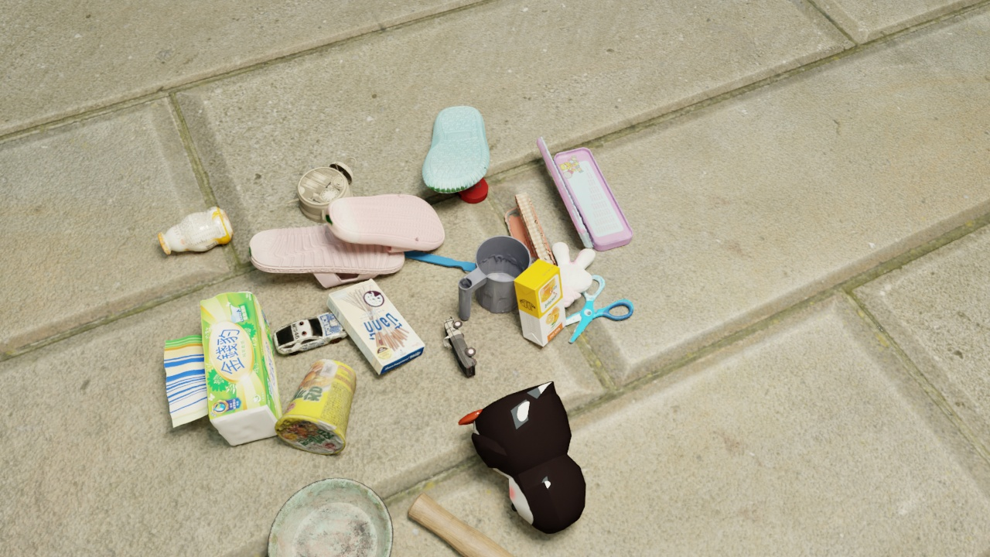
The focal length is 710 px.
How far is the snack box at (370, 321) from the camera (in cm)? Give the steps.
Edge pixels: (347, 287), (404, 363)
Actual span ≈ 14.5 cm
Span in the image = √((404 - 347)² + (363 - 287)²) = 95 px
Distance = focal length × actual span / span in the image = 710 × 14.5 / 95 = 108.4 cm
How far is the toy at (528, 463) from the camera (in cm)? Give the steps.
Edge pixels: (503, 396), (566, 528)
Actual span ≈ 19.3 cm
Span in the image = √((566 - 503)² + (528 - 396)²) = 146 px
Distance = focal length × actual span / span in the image = 710 × 19.3 / 146 = 93.9 cm
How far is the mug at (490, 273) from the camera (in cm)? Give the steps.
Edge pixels: (495, 236), (467, 320)
Actual span ≈ 13.7 cm
Span in the image = √((495 - 467)² + (320 - 236)²) = 89 px
Distance = focal length × actual span / span in the image = 710 × 13.7 / 89 = 109.3 cm
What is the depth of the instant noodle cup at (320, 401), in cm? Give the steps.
Edge pixels: (326, 359), (308, 452)
Actual span ≈ 13.2 cm
Span in the image = √((326 - 308)² + (452 - 359)²) = 95 px
Distance = focal length × actual span / span in the image = 710 × 13.2 / 95 = 98.7 cm
